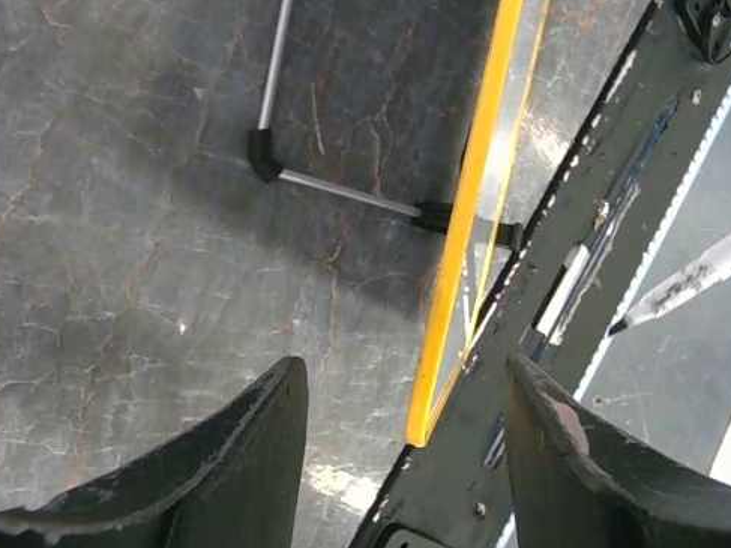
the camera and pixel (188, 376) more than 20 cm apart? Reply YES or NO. YES
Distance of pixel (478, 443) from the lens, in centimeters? 42.3 cm
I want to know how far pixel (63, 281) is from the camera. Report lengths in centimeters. 27.7 cm
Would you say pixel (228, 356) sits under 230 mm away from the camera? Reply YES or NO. NO
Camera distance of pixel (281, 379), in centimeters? 12.8 cm
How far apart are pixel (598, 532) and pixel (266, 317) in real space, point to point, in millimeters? 270 mm
